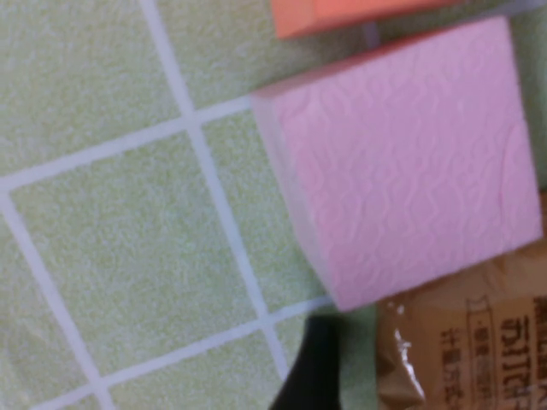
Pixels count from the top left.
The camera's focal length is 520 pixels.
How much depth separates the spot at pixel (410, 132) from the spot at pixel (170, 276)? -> 1.4 inches.
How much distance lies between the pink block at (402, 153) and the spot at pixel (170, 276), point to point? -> 2.3 inches.
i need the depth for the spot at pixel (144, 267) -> 4.4 inches.
